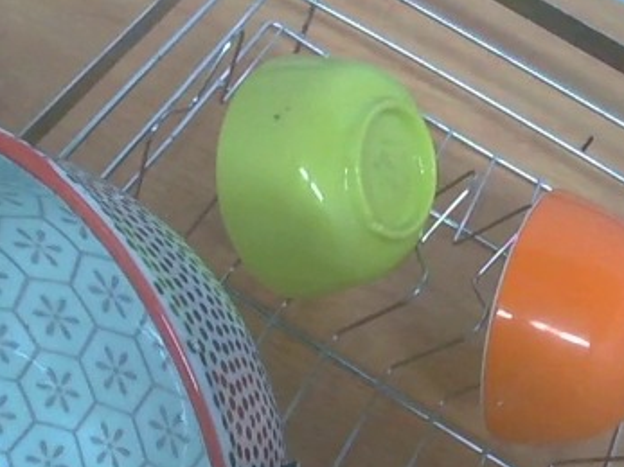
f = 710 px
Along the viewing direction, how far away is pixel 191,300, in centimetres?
Approx. 9.7 centimetres

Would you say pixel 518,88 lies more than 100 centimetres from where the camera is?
No

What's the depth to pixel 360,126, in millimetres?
Approx. 293 millimetres

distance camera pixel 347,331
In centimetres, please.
Approx. 38.3 centimetres

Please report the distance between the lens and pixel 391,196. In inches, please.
Approx. 12.0 inches

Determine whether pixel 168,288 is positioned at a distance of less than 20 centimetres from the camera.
Yes

